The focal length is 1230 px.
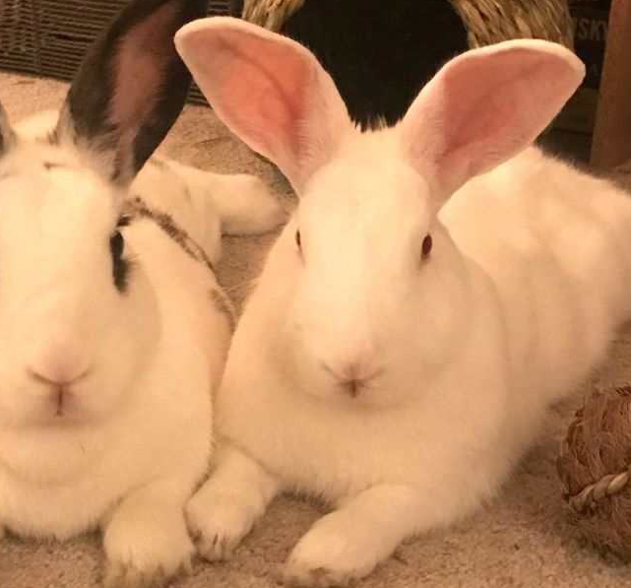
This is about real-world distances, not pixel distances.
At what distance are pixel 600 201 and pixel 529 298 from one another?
0.32 metres

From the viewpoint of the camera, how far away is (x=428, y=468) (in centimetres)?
116

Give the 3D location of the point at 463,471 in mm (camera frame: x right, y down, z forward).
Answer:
(140, 168, 1182)

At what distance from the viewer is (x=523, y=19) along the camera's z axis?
6.22 feet

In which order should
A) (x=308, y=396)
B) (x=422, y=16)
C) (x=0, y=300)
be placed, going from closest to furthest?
(x=0, y=300) < (x=308, y=396) < (x=422, y=16)

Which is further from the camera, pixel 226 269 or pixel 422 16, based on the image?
pixel 422 16

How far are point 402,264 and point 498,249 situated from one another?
0.38m

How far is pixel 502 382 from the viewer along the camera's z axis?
122 centimetres

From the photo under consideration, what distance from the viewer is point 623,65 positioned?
2172 mm

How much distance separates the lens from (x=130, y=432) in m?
1.12

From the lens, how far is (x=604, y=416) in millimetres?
1150

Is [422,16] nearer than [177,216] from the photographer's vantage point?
No

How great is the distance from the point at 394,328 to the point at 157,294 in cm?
31

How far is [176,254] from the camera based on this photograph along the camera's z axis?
139cm

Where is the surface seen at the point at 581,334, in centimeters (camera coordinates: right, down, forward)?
(31, 5, 148)

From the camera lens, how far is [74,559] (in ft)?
3.68

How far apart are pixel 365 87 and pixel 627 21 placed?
479mm

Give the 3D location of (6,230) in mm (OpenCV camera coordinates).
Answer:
(-253, -51, 988)

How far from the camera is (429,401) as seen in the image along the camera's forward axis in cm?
115

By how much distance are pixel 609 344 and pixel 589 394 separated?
11 centimetres

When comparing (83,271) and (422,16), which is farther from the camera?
(422,16)

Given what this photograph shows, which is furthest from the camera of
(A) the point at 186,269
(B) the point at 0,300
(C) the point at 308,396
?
(A) the point at 186,269

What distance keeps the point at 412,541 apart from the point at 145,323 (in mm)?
331
